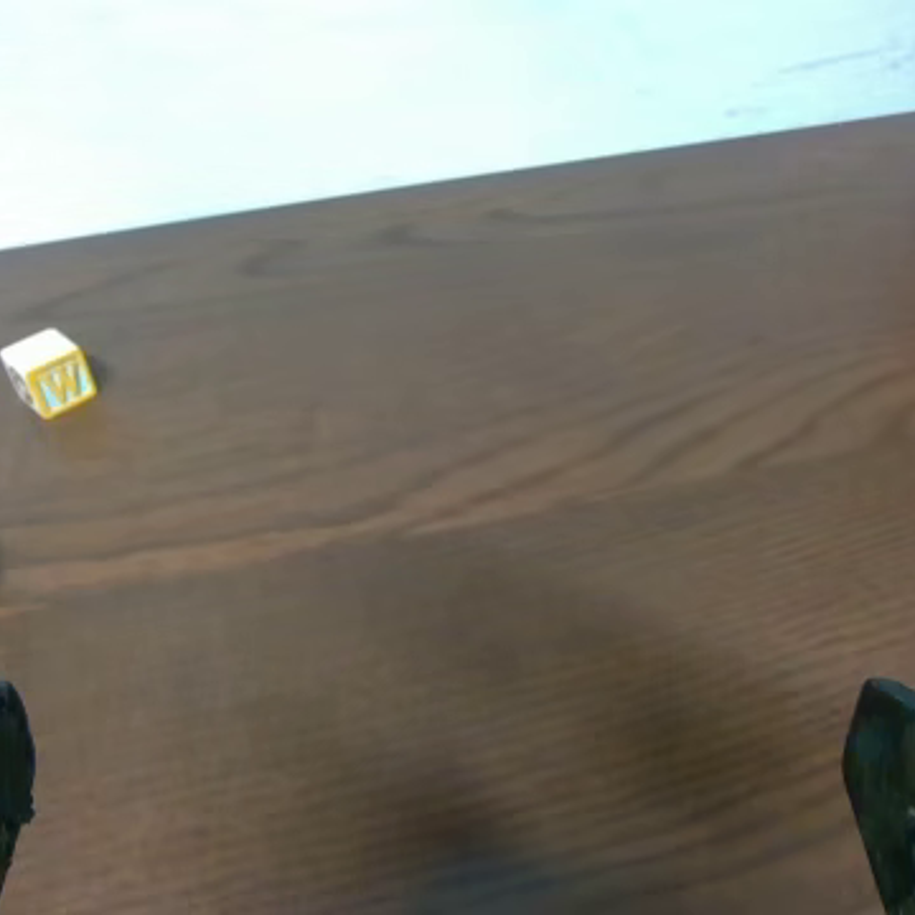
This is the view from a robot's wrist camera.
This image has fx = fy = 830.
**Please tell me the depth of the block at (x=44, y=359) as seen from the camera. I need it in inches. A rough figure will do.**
16 inches

